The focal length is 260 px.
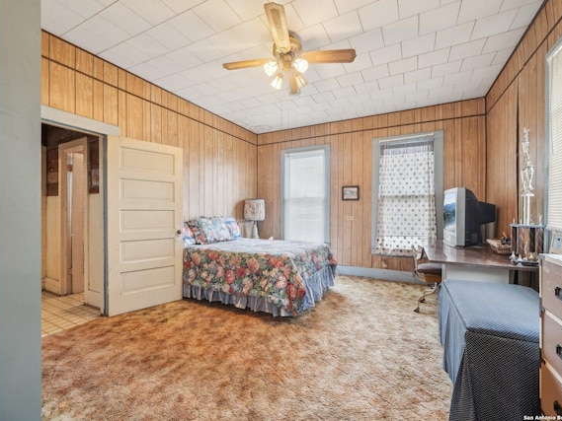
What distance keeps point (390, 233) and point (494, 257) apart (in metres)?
2.17

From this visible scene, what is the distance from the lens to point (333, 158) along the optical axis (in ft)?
15.8

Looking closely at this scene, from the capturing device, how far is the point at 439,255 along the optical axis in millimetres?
2251

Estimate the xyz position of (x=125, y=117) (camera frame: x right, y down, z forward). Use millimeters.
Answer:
(-1886, -1136, 3281)

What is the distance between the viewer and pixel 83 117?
2.83 m

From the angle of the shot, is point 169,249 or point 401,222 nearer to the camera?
point 169,249

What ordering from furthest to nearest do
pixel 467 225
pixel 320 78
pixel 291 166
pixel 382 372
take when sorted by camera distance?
1. pixel 291 166
2. pixel 320 78
3. pixel 467 225
4. pixel 382 372

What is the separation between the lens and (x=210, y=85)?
3528mm

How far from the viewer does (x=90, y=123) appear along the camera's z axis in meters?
2.88

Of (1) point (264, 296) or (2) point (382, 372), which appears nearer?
(2) point (382, 372)

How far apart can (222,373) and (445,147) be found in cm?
425

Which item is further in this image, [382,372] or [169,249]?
[169,249]

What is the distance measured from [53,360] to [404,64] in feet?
14.3

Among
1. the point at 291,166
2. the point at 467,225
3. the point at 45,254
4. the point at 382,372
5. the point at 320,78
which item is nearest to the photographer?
the point at 382,372

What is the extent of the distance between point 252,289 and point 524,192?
106 inches

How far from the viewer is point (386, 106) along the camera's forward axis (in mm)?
4101

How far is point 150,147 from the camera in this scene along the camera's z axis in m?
3.27

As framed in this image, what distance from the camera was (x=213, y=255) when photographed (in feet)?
11.0

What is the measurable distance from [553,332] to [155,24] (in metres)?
3.42

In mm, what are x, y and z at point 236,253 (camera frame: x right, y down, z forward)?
(-531, 529, 3200)

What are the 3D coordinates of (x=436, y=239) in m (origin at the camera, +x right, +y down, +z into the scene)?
(2.46, 0.45, 4.01)

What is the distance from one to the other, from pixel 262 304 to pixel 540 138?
304 centimetres

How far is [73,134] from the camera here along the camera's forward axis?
3732 mm
